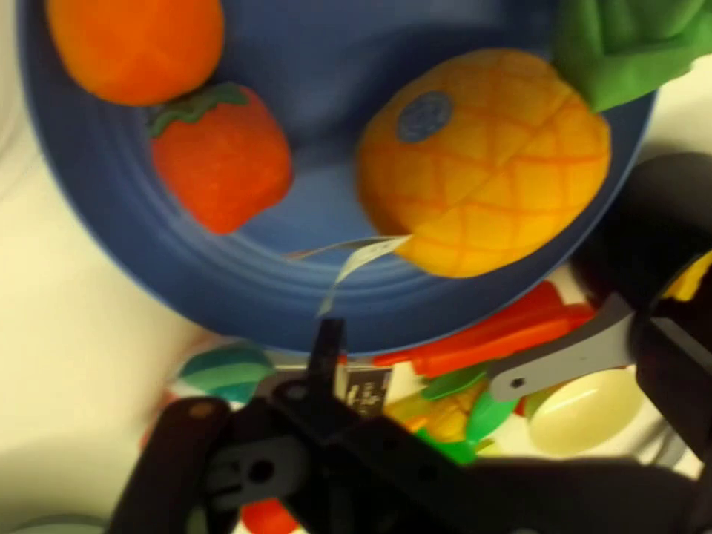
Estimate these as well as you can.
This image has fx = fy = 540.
closer one? the spot at <366, 440> / the red fruit at <223, 160> -> the spot at <366, 440>
Could you estimate how far the spot at <120, 43> is from the camera (inches)? -> 6.7 inches
Which is the closer of the two, the spot at <502, 353> or the spot at <421, 157>? -> the spot at <421, 157>
Report the depth value at the spot at <264, 118>. (in inches) -> 8.3 inches
need distance the spot at <120, 43> to the red fruit at <223, 160>
(in inches) -> 1.9 inches
